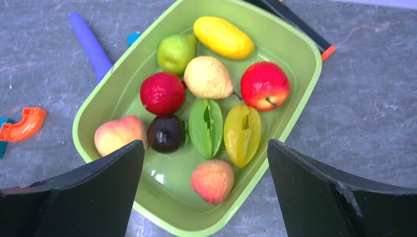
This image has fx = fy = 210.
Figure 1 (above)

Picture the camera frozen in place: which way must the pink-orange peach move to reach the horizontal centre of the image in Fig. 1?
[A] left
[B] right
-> [B] right
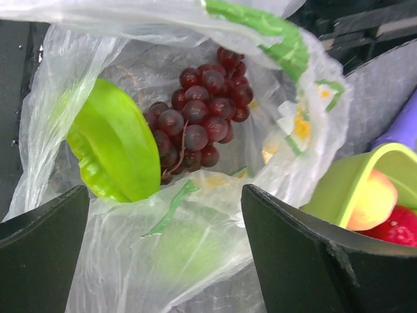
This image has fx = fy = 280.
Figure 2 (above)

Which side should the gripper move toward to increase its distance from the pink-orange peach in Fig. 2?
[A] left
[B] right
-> [A] left
